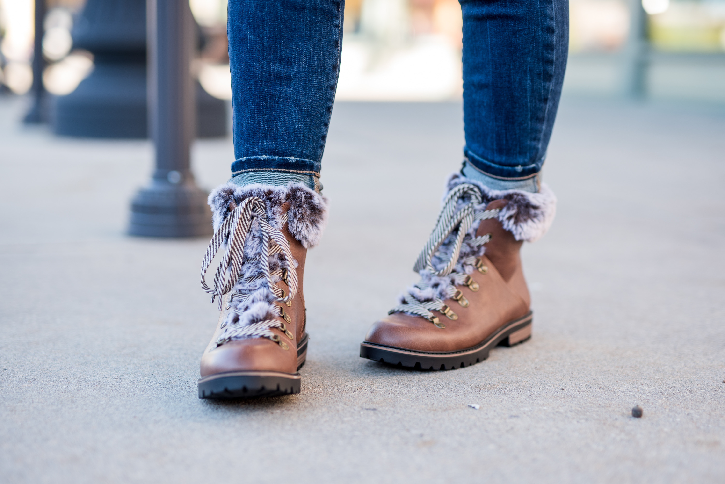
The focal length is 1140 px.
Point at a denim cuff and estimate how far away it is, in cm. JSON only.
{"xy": [276, 165], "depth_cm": 122.6}
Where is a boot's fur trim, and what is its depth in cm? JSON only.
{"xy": [251, 266], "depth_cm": 121.1}
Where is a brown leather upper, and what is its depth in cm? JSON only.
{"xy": [263, 345], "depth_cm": 114.1}
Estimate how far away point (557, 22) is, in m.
1.306
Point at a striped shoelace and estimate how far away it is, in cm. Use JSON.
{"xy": [235, 269], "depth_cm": 120.6}
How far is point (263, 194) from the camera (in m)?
1.210
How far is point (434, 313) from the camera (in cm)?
129.5
